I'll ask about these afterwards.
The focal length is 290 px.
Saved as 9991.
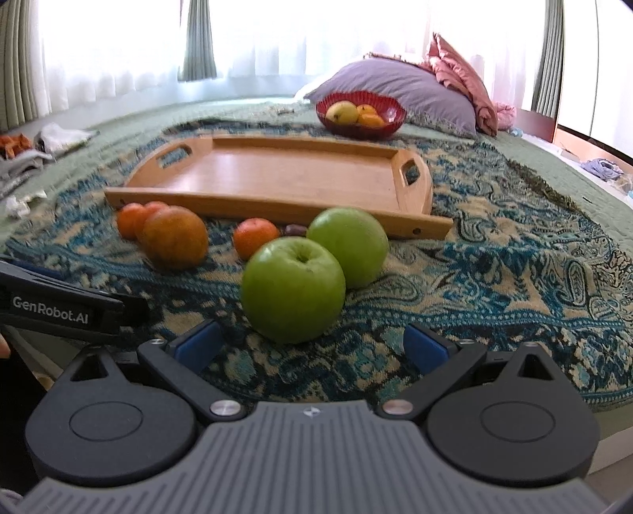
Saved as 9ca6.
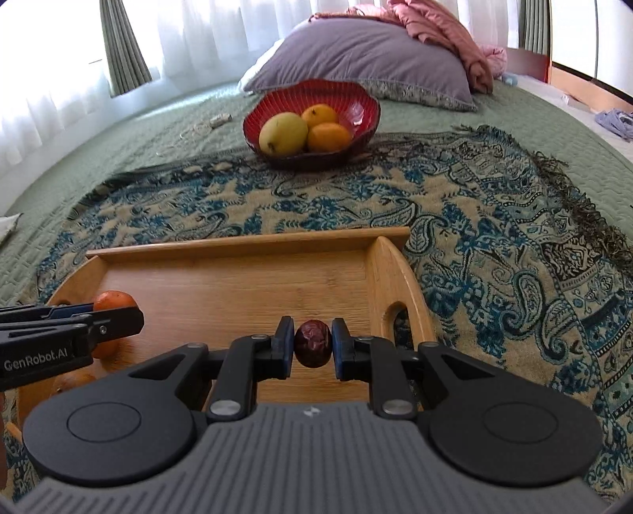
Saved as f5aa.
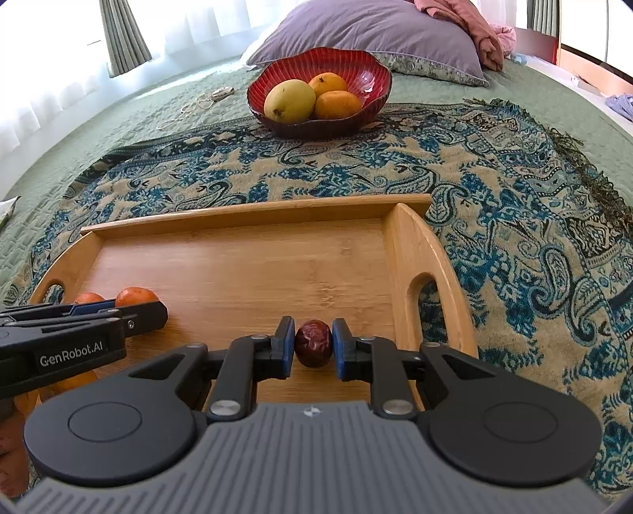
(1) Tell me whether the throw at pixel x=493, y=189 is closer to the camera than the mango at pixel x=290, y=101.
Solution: Yes
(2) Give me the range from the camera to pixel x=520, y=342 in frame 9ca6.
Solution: Pixel x=520, y=342 in frame 9ca6 has a depth from the camera of 6.9 inches.
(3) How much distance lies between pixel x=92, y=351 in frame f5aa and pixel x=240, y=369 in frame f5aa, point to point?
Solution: distance from pixel x=92, y=351 in frame f5aa to pixel x=240, y=369 in frame f5aa is roughly 3.4 inches
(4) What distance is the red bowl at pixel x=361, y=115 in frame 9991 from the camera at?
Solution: The distance from the camera to the red bowl at pixel x=361, y=115 in frame 9991 comes out to 25.1 inches.
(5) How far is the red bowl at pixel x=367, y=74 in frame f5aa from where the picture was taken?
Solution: Looking through the camera, the red bowl at pixel x=367, y=74 in frame f5aa is about 15.4 inches away.
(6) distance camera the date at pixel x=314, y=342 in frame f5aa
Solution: Judging by eye, the date at pixel x=314, y=342 in frame f5aa is 4.6 inches from the camera.
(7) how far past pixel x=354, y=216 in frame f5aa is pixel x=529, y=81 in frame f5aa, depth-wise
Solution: The offset in depth of pixel x=529, y=81 in frame f5aa relative to pixel x=354, y=216 in frame f5aa is 13.2 inches.
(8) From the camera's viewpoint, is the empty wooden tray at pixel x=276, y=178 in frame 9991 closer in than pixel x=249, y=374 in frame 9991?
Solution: No
